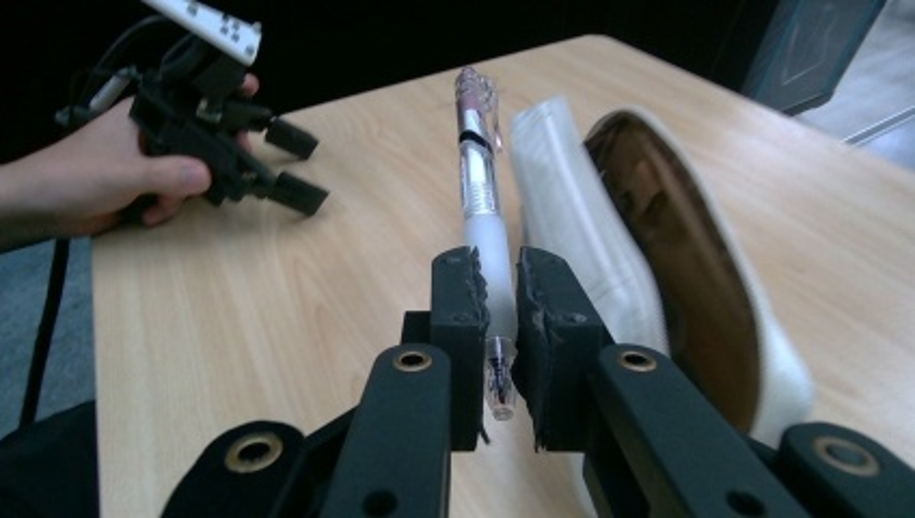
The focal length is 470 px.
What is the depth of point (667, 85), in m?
0.505
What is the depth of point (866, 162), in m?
0.395
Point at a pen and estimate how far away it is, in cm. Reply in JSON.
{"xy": [499, 307], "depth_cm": 9.4}
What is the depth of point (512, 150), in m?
0.250
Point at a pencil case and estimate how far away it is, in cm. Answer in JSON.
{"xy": [631, 201], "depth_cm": 25.5}
